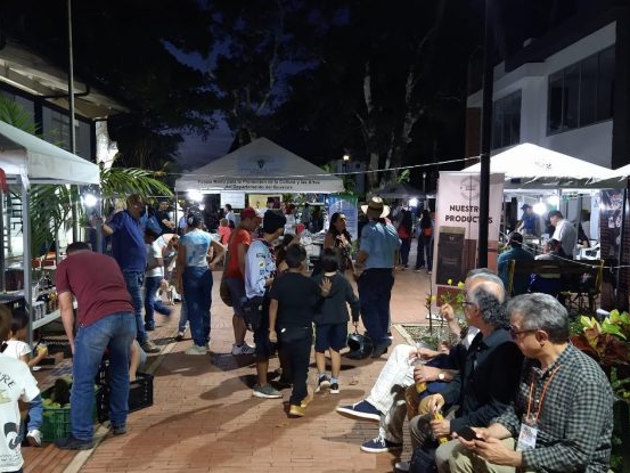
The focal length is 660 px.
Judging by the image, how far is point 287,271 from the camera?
6124mm

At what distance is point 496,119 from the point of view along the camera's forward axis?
27.7m

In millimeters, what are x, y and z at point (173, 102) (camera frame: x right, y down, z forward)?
(-6345, -6037, 29263)

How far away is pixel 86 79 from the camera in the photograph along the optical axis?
52.6 feet

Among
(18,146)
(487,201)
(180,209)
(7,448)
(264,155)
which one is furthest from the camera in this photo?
(180,209)

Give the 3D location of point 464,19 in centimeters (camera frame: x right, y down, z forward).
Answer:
(675, -982, 3014)

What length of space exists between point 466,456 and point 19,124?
7.65 metres

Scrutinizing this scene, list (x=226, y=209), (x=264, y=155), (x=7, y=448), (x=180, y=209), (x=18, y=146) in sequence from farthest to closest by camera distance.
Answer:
(x=180, y=209)
(x=226, y=209)
(x=264, y=155)
(x=18, y=146)
(x=7, y=448)

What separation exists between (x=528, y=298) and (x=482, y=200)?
4389mm

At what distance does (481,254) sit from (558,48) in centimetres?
1510

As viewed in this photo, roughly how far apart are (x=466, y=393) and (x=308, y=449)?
1.80 metres

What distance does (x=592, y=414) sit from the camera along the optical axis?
3081 millimetres

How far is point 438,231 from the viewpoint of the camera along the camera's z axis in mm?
8098

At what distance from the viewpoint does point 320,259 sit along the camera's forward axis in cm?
686

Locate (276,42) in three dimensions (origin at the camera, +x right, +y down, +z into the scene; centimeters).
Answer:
(-185, -923, 3128)

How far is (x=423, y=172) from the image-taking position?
1861 inches

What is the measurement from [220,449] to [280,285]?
5.05 ft

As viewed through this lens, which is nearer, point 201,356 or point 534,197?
point 201,356

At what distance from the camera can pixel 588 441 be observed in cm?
307

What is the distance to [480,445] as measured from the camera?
10.8 ft

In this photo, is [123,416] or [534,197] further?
[534,197]

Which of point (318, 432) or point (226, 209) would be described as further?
point (226, 209)

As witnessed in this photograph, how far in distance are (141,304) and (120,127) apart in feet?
70.4
